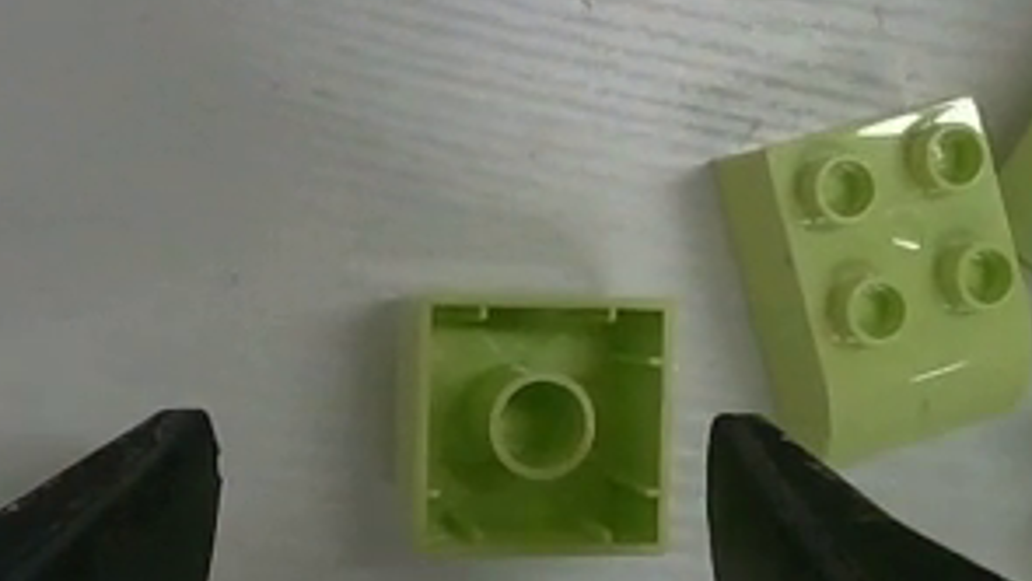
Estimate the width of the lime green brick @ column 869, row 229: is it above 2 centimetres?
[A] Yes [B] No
[A]
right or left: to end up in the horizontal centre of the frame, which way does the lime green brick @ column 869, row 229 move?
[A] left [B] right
[A]
